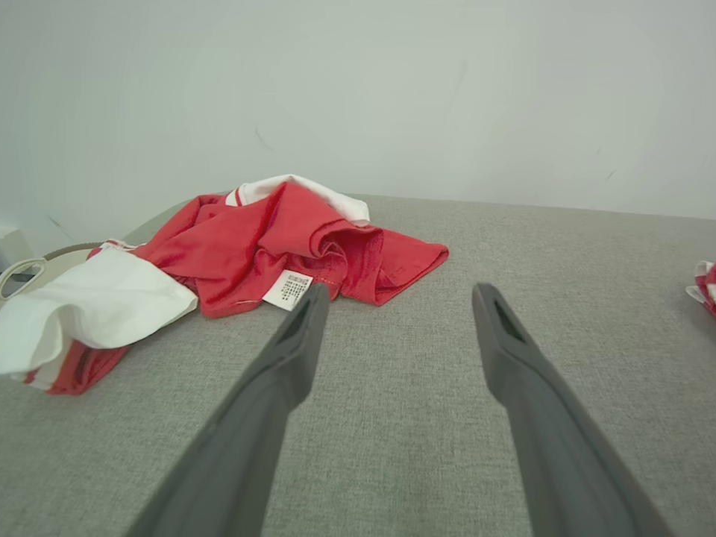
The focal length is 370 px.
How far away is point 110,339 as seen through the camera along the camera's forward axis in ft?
0.710

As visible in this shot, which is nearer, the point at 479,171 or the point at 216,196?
the point at 216,196

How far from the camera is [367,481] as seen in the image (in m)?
0.164

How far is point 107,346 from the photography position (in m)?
0.211

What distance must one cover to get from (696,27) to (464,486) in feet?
2.137

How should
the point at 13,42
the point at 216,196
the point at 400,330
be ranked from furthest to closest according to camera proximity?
the point at 13,42 → the point at 216,196 → the point at 400,330

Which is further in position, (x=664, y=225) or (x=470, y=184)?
(x=470, y=184)

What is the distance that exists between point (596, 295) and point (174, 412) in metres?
0.279

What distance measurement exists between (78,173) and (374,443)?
0.758m

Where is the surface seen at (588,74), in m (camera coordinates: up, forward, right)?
(0.279, 0.476, 0.328)

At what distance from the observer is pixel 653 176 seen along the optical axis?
0.531 meters

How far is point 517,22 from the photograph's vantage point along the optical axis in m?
0.460

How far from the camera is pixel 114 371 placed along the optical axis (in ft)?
0.729

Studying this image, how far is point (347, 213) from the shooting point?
0.951ft

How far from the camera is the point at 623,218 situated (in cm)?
38.0

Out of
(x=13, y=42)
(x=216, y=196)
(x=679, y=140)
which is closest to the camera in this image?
(x=216, y=196)

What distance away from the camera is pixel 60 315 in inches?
7.11

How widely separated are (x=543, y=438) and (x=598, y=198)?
2.093ft

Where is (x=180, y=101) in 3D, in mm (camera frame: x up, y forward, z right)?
(265, 585, -281)

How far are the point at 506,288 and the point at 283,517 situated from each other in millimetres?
197

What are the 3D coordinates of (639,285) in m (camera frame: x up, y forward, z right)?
(-0.014, 0.260, 0.218)

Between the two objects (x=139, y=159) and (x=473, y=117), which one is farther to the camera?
(x=139, y=159)

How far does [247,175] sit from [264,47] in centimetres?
20.1
